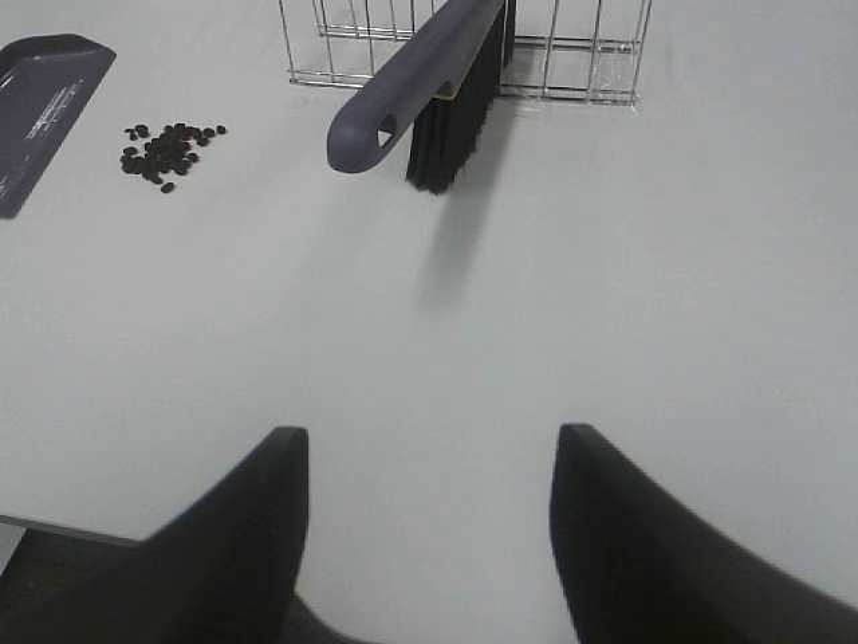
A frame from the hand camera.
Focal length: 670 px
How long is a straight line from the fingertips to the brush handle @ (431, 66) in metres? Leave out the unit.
0.30
